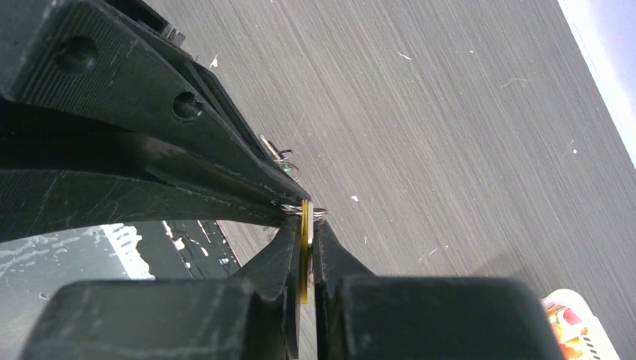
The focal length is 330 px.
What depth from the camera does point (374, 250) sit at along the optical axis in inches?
19.34

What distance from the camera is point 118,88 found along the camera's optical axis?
0.241ft

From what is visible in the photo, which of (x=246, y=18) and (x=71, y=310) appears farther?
(x=246, y=18)

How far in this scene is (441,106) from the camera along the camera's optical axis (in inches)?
20.69

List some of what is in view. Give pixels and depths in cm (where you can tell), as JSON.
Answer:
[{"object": "yellow-headed key", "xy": [304, 247], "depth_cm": 10.5}, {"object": "small wire ring", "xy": [318, 211]}]

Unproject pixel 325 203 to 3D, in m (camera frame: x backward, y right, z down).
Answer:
(-0.480, 0.017, 0.029)

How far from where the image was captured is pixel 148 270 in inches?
16.67

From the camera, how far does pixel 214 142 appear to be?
104mm

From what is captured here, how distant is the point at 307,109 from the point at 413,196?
213 mm

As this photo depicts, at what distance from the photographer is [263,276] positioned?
79 mm

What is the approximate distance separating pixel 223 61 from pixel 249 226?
0.772ft

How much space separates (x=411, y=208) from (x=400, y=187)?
0.123ft

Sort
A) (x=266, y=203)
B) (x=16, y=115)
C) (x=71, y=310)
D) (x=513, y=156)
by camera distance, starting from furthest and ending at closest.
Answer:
(x=513, y=156), (x=266, y=203), (x=16, y=115), (x=71, y=310)

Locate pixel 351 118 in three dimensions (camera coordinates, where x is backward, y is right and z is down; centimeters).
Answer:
(-49.3, 5.7, -10.0)

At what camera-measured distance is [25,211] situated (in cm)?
7.4

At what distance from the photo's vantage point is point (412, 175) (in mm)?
510

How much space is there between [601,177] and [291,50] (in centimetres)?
59.4

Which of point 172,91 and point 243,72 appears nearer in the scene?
point 172,91
